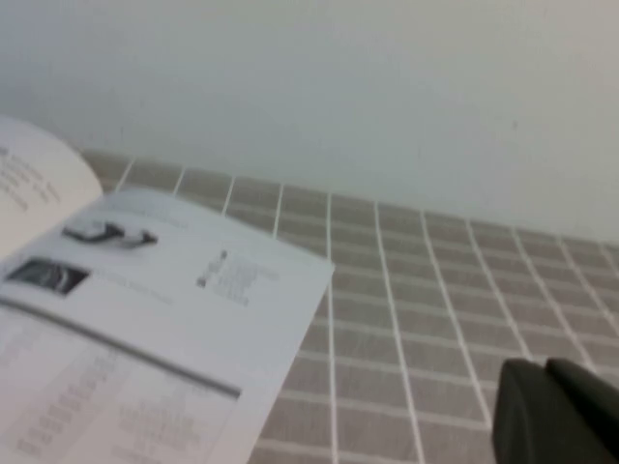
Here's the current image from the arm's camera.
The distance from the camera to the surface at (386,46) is 506 mm.
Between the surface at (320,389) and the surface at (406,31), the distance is 314 mm.
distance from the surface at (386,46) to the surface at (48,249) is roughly 317 mm
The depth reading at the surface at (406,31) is 498 mm.
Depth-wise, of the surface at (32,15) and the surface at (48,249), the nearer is the surface at (48,249).
